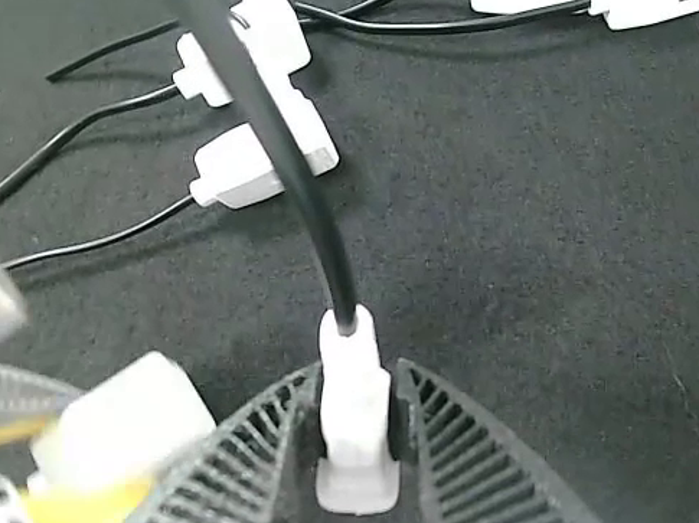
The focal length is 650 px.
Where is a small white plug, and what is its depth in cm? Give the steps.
Location: (359, 473)
Edge pixels: (320, 410), (388, 410)
Apparent size = 388 - 320 = 68 px
Actual size ≈ 1.3 cm
Depth = focal length × actual size / apparent size = 650 × 1.3 / 68 = 12.4 cm
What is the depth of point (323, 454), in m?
0.128
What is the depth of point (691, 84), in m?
0.249
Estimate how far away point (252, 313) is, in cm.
24.3
